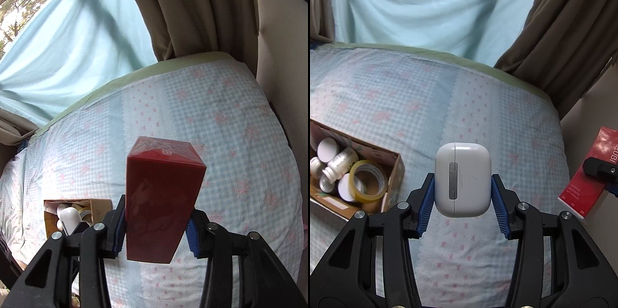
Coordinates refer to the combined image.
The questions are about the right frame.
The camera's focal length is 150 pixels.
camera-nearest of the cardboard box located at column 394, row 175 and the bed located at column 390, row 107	The cardboard box
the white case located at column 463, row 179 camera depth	3.9in
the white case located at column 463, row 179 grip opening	1.6in
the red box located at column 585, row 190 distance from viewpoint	4.2in
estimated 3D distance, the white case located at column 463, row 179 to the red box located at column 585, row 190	4.8in
